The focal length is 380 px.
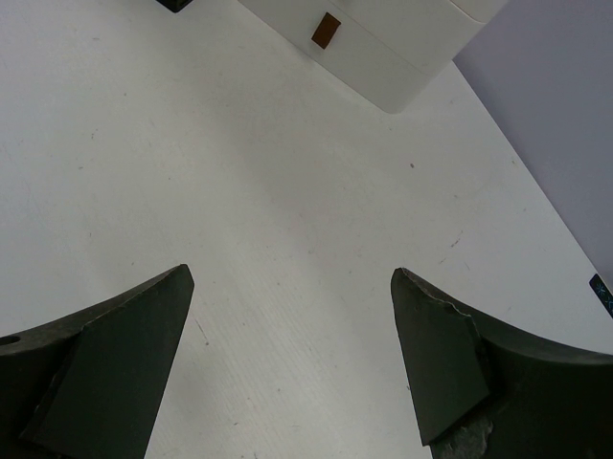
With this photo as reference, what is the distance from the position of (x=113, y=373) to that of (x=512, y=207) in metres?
0.565

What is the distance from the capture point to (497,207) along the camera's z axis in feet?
1.703

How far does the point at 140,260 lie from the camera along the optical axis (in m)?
0.311

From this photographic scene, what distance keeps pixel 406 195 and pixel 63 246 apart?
35.9cm

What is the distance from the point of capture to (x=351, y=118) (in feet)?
1.532

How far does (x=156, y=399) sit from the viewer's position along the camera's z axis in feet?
0.385

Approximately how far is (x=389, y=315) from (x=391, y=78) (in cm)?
27.9

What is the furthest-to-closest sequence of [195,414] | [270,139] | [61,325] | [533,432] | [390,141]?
1. [390,141]
2. [270,139]
3. [195,414]
4. [61,325]
5. [533,432]

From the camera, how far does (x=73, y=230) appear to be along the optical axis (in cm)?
29.9

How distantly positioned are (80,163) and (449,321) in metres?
0.333

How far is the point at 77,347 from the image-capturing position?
0.247ft

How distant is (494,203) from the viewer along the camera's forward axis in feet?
1.707

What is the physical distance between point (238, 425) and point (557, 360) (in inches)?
11.27

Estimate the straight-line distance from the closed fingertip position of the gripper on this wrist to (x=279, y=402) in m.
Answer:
0.208

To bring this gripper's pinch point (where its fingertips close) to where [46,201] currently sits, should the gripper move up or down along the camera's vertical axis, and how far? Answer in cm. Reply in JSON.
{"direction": "up", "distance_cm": 4.4}

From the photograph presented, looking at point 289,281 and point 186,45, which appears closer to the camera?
point 289,281

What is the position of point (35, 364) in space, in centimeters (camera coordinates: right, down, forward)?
(-4.7, 2.2, 6.4)

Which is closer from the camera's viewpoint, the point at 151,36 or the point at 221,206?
the point at 221,206

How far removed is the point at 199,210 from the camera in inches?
13.68

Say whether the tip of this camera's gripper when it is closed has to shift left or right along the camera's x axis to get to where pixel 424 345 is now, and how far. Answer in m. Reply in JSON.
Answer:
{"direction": "right", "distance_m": 0.041}

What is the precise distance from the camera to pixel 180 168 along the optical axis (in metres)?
0.354

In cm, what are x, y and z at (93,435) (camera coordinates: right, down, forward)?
(-4.7, 4.4, 8.2)

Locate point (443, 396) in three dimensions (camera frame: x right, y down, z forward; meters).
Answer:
(0.035, 0.042, 0.096)

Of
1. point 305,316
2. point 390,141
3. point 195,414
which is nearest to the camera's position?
point 195,414

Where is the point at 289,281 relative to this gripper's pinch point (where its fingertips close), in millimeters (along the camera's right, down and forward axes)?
(-10, 28, 209)

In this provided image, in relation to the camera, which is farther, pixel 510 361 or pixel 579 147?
pixel 579 147

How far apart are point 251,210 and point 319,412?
0.195 meters
